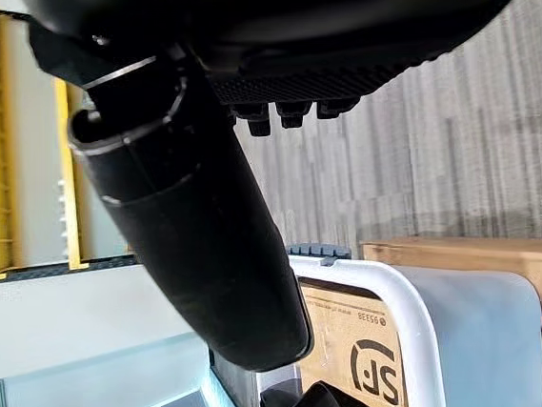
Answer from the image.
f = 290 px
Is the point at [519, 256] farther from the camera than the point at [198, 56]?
yes
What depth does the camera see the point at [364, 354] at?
roughly 37.4 cm
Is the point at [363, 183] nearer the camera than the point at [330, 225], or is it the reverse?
the point at [363, 183]
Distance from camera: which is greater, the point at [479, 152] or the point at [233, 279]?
the point at [479, 152]
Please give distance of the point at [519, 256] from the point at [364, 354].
roughly 26.5 cm
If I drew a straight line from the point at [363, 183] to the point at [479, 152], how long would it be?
roughly 32.7 cm
